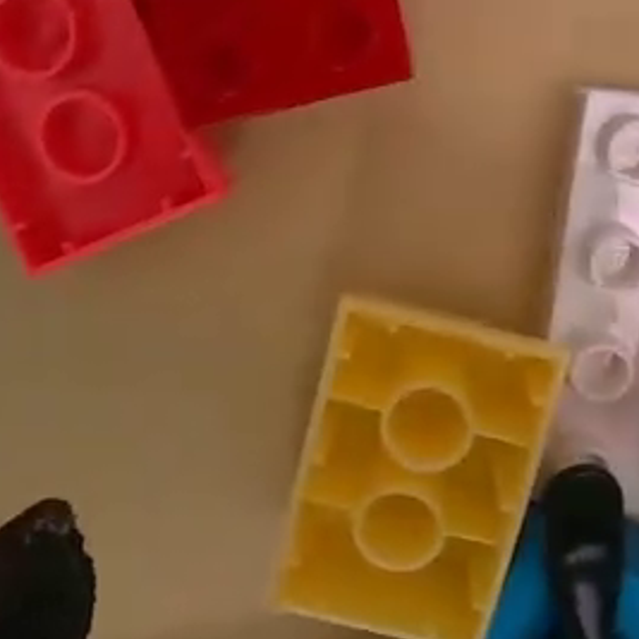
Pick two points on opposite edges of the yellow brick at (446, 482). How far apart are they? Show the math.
True span ≈ 3.2 cm
Edges: (305, 448), (524, 502)
Apparent span = sqrt((524 - 305)^2 + (502 - 448)^2) = 226 px
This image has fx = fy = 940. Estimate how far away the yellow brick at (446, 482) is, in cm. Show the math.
Depth = focal length * true span / apparent span = 940 * 3.2 / 226 = 13.3 cm
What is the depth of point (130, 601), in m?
0.16
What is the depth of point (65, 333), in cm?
15.4
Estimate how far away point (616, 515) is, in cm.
13.8
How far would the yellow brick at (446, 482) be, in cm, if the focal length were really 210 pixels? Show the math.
Depth = focal length * true span / apparent span = 210 * 3.2 / 226 = 3.0 cm
